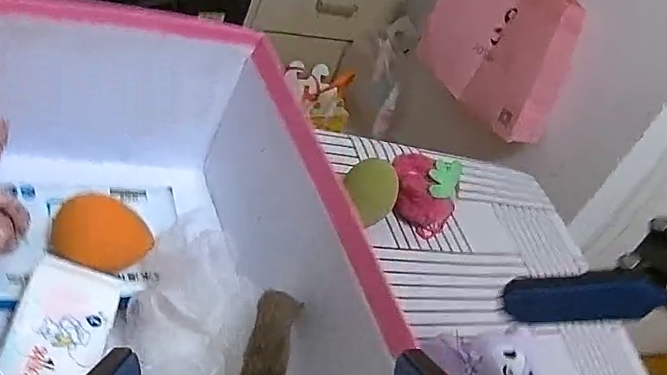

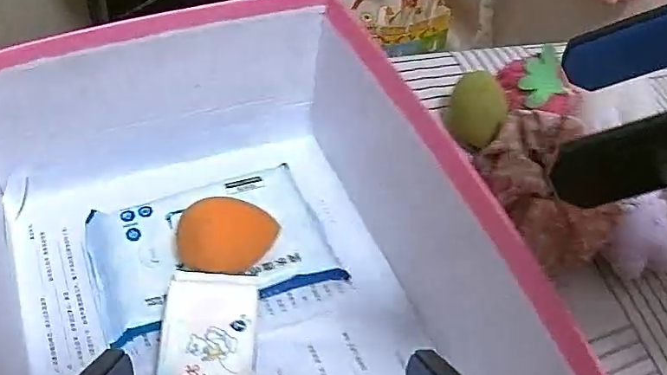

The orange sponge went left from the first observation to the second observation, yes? No
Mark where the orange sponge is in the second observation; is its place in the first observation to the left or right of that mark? Left
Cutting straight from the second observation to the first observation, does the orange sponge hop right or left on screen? Left
